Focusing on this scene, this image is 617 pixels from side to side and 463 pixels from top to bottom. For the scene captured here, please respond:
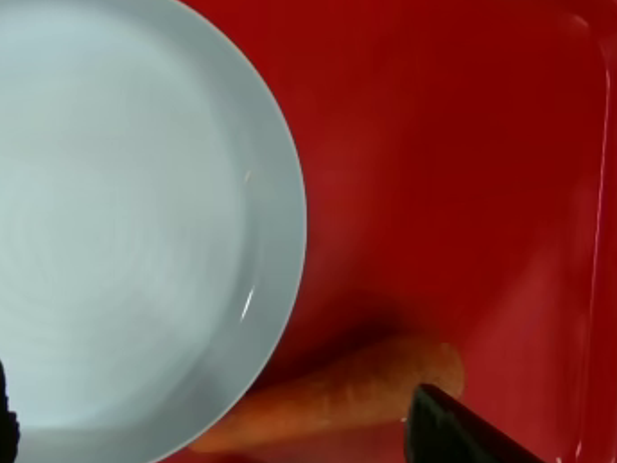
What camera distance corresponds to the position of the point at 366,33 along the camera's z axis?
27.7 cm

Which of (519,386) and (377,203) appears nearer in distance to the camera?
(377,203)

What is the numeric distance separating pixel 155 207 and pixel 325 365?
4.31 inches

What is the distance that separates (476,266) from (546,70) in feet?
0.381

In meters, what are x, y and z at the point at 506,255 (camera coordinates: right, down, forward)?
(0.103, 0.012, 0.330)

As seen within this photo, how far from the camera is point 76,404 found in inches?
8.50

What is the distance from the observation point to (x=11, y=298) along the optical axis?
20.1cm

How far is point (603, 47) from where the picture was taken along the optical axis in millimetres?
360

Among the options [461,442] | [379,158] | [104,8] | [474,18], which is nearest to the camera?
[461,442]

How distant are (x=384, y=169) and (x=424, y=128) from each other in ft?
0.103

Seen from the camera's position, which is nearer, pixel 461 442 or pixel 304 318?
pixel 461 442

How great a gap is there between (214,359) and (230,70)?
0.380 feet

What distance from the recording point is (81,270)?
0.214 metres

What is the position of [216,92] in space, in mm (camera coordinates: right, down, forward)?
(-37, -56, 230)

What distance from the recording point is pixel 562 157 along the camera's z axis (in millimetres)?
348

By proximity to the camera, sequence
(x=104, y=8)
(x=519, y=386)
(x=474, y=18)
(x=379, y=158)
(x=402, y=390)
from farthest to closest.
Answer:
(x=519, y=386)
(x=474, y=18)
(x=379, y=158)
(x=402, y=390)
(x=104, y=8)

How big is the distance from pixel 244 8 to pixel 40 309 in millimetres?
150

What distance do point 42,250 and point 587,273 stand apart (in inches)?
11.89

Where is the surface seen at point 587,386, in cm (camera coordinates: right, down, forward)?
(15.7, 8.8, 36.6)

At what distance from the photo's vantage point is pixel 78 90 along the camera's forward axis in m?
0.208

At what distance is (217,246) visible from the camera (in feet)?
0.791

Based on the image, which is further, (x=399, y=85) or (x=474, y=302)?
(x=474, y=302)

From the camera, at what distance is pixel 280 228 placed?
24.2 cm
